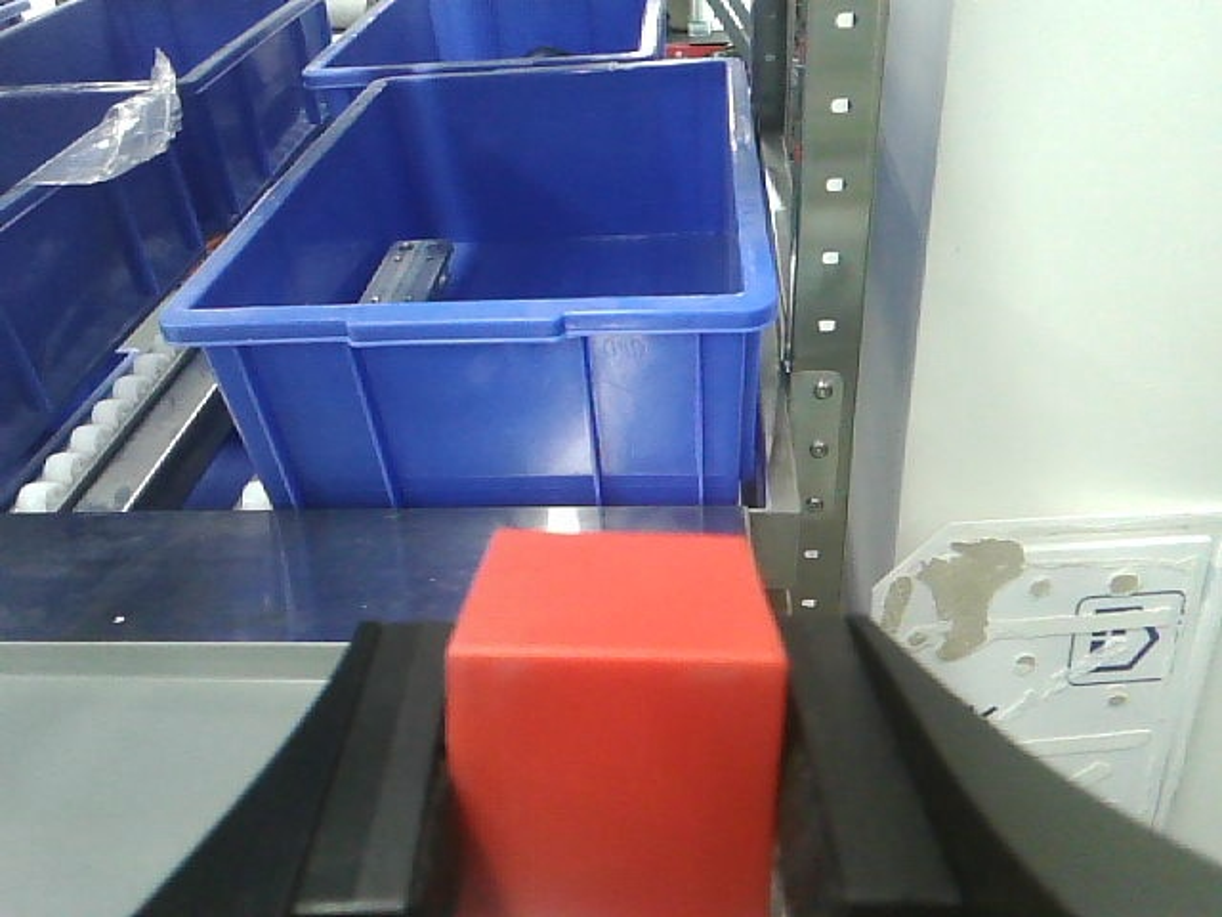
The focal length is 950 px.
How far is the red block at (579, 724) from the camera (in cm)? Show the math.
True size ≈ 3.1 cm
Endpoints: (445, 724), (783, 724)
Size in pixels = 783 - 445 = 338 px
Distance = focal length · true size / size in pixels = 950 · 3.1 / 338 = 8.7 cm
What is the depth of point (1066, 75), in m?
0.65
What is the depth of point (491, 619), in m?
0.09
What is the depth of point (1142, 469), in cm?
77.2
